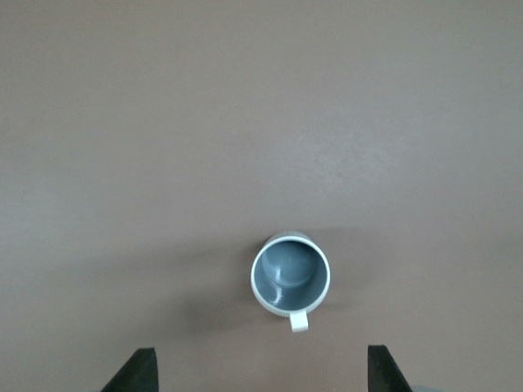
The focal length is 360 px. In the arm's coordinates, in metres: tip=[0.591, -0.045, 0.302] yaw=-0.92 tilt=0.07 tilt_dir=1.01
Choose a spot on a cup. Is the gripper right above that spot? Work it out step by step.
Cup: at (291, 272)
Spot straight below the gripper: (281, 257)
Gap right in the picture ≈ 0.012 m
Gap up in the picture ≈ -0.019 m
Picture right, in the arm's axes = (cos(yaw), sin(yaw)) = (cos(-0.92), sin(-0.92)) = (0.606, -0.796)
Picture up, in the arm's axes = (-sin(yaw), cos(yaw)) = (0.796, 0.606)
Move = gap right × picture right + gap up × picture up = 0.012 × (0.606, -0.796) + (-0.019) × (0.796, 0.606) = (-0.008, -0.021) m
Goal = tip + move = (0.591, -0.045) + (-0.008, -0.021) = (0.583, -0.066) m
Length of the move = √((-0.008)² + (-0.021)²) = 0.022 m
Lined up (within 0.02 m)? 0.022 ≥ 0.02, so no
